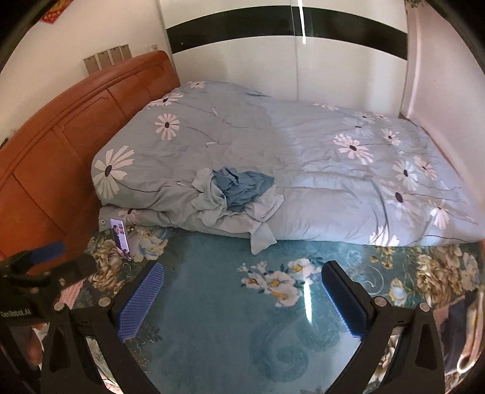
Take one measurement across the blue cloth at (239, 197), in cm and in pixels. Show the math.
Real size: about 13.7 cm
Edges: (237, 212), (244, 171)
Size in pixels = sqrt((244 - 237)^2 + (212 - 171)^2) = 42 px
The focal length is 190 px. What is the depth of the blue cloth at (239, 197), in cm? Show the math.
Distance from the camera = focal length * real size / size in pixels = 190 * 13.7 / 42 = 62.0 cm
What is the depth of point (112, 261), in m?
0.570
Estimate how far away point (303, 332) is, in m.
0.374
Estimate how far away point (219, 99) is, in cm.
99.1
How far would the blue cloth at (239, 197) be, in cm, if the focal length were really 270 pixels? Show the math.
Distance from the camera = focal length * real size / size in pixels = 270 * 13.7 / 42 = 88.1 cm
